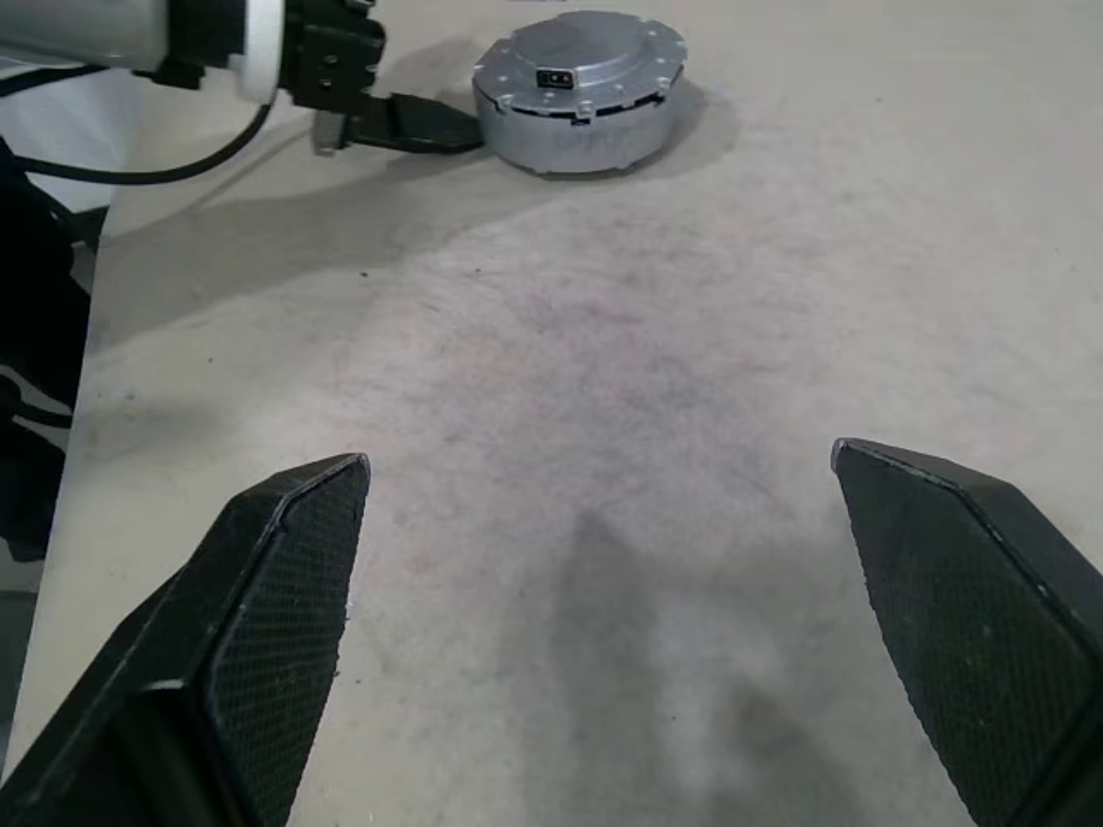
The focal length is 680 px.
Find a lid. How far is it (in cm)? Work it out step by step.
Position in the image: (595, 42)
Endpoints: (482, 56), (682, 70)
Span in the image = sqrt((682 - 482)^2 + (70 - 56)^2) = 200 px
Real span ≈ 9.0 cm
Distance from the camera = focal length * real span / span in the image = 680 * 9.0 / 200 = 30.6 cm
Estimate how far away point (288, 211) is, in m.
0.308
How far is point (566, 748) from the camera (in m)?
0.157
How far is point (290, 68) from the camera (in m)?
0.239
